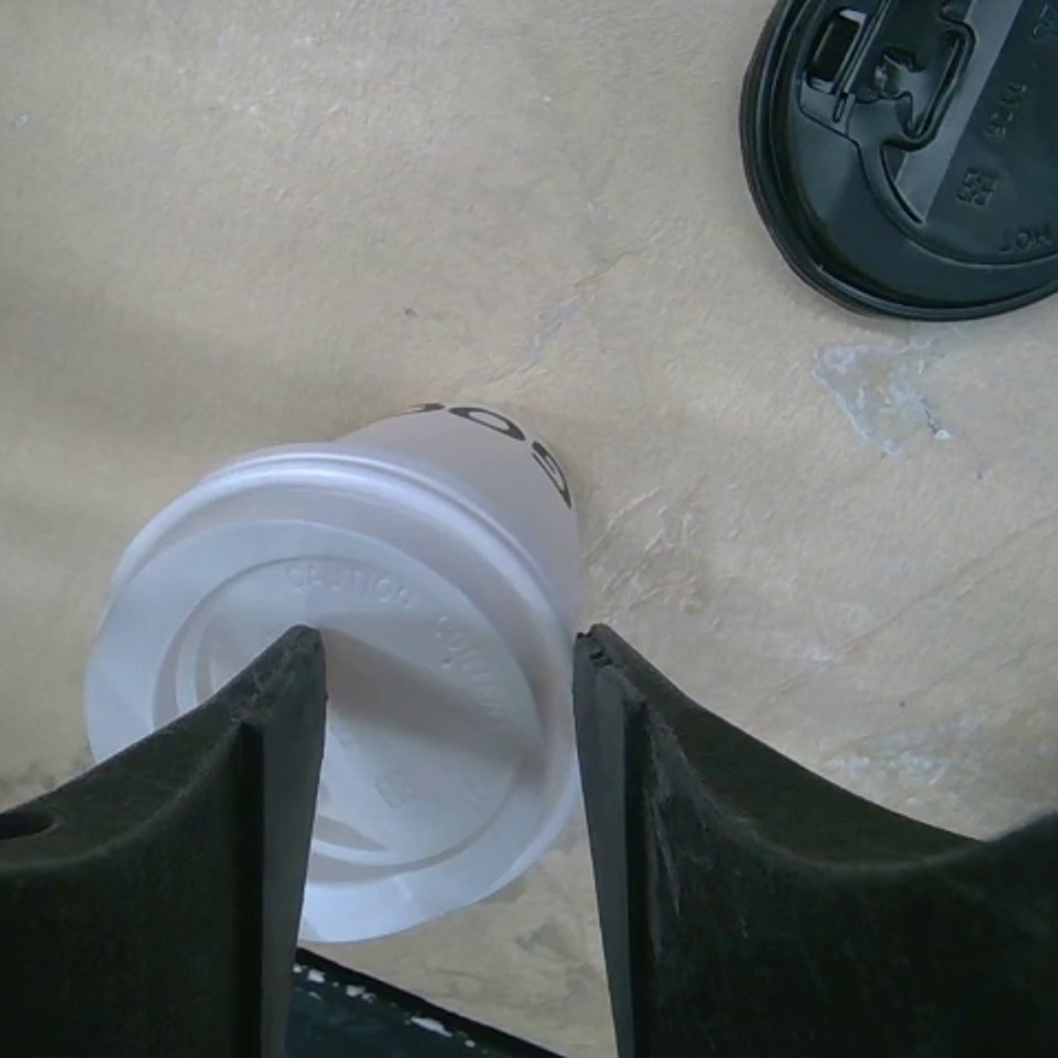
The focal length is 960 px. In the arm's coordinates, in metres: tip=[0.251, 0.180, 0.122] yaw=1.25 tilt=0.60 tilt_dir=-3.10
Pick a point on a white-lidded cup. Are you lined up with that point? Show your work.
White-lidded cup: pixel (384, 538)
Spot straight below the gripper: (448, 642)
Error right in the image: about -0.010 m
Error up in the image: about 0.017 m
Image right, in the arm's axes = (cos(yaw), sin(yaw)) = (cos(1.25), sin(1.25)) = (0.315, 0.949)
Image up, in the arm's axes = (-sin(yaw), cos(yaw)) = (-0.949, 0.315)
Move = error right * image right + error up * image up = -0.010 * (0.315, 0.949) + 0.017 * (-0.949, 0.315) = (-0.019, -0.004) m
New position = tip + move = (0.251, 0.180) + (-0.019, -0.004) = (0.232, 0.176) m
Length of the move = sqrt((-0.019)^2 + (-0.004)^2) = 0.019 m
Lined up (within 0.02 m)? 0.019 < 0.02, so yes
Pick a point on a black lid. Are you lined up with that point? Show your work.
Black lid: pixel (975, 131)
Spot straight below the gripper: (448, 642)
Error right in the image: about 0.086 m
Error up in the image: about 0.080 m
Image right, in the arm's axes = (cos(yaw), sin(yaw)) = (cos(1.25), sin(1.25)) = (0.315, 0.949)
Image up, in the arm's axes = (-sin(yaw), cos(yaw)) = (-0.949, 0.315)
Move = error right * image right + error up * image up = 0.086 * (0.315, 0.949) + 0.080 * (-0.949, 0.315) = (-0.049, 0.107) m
New position = tip + move = (0.251, 0.180) + (-0.049, 0.107) = (0.202, 0.287) m
Length of the move = sqrt((-0.049)^2 + 0.107^2) = 0.118 m
Lined up (within 0.02 m)? 0.118 >= 0.02, so no
